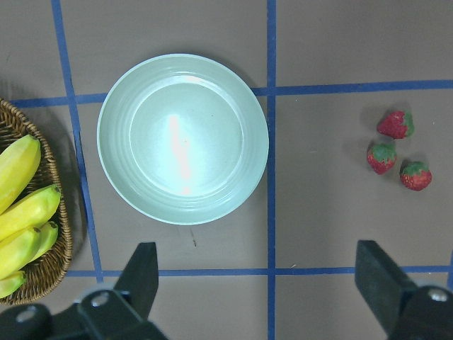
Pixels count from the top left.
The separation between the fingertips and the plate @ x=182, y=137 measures 25.4 centimetres.
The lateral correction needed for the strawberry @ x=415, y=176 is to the right.
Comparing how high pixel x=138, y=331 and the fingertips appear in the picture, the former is lower.
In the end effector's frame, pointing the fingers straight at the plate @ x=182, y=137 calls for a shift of 7.5 centimetres left and 2.6 centimetres up.
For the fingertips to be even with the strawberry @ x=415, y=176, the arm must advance 22.2 centimetres.
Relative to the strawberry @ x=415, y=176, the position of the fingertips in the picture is lower.
